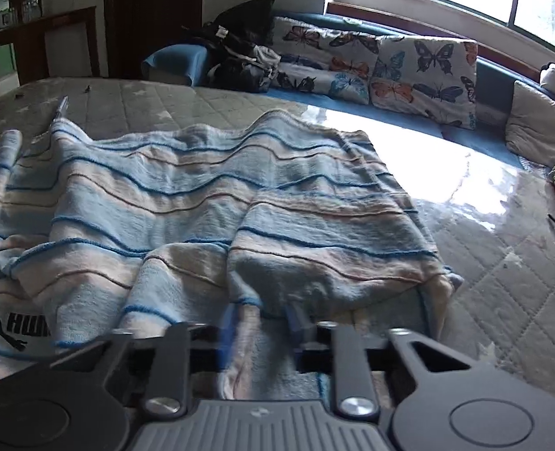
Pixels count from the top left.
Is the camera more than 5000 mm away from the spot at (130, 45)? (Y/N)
N
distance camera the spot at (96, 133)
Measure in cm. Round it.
Maybe 33 cm.
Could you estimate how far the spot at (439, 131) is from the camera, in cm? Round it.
Depth: 137 cm.
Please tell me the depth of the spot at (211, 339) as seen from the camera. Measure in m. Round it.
It's roughly 0.09 m from the lens.
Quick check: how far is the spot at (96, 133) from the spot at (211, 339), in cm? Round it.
Estimated: 33 cm.
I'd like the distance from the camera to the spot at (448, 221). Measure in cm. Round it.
About 26 cm from the camera.
